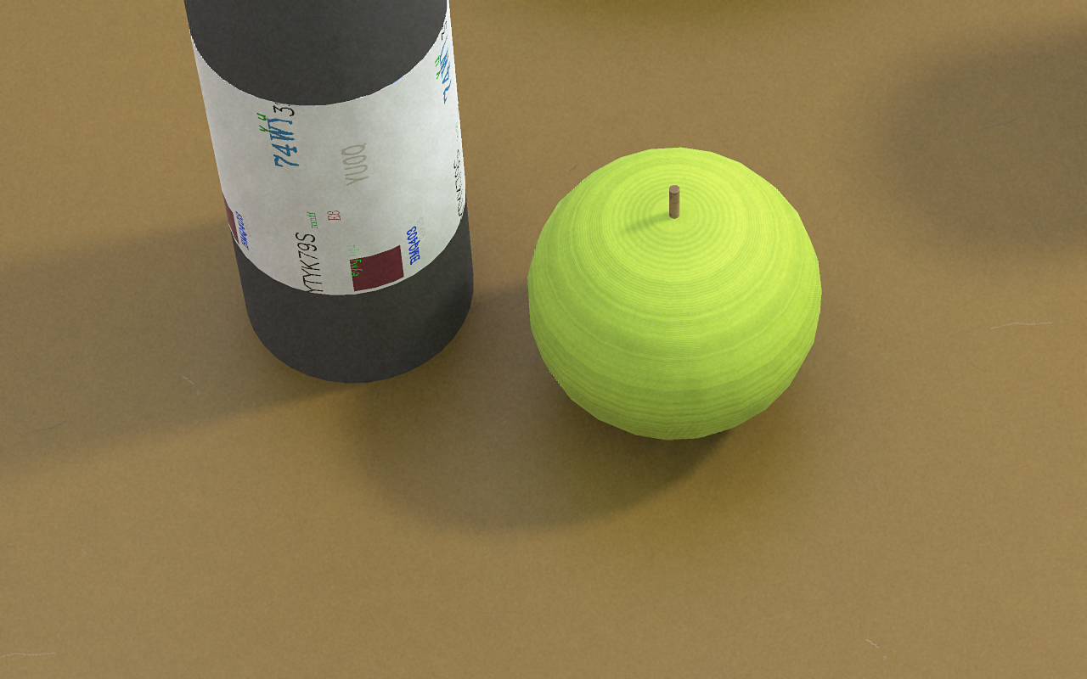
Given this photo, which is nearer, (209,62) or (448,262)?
(209,62)

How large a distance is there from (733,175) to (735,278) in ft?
0.100

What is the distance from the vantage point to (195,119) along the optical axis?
83.2cm

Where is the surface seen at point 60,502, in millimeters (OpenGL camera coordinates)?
(-121, -41, -766)

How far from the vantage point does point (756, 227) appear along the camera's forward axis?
729 mm

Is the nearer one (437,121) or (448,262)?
(437,121)

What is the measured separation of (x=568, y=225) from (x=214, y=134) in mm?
88

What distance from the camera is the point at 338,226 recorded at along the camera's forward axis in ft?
2.381

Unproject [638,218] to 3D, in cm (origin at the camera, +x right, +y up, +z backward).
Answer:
(2.3, 2.9, -72.7)

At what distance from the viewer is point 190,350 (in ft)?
2.592

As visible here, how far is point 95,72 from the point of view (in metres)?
0.842

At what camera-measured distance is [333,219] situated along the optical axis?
2.373 ft

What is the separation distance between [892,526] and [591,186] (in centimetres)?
11.3

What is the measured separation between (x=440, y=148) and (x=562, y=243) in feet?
0.124

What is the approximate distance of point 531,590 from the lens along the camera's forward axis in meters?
0.748

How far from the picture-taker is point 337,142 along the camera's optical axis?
69.9cm

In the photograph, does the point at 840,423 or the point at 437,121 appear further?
the point at 840,423

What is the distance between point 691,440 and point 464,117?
4.72 inches

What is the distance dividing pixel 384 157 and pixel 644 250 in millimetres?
66

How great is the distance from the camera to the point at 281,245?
737 mm

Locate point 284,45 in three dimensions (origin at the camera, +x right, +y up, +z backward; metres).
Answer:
(-0.057, 0.064, -0.670)
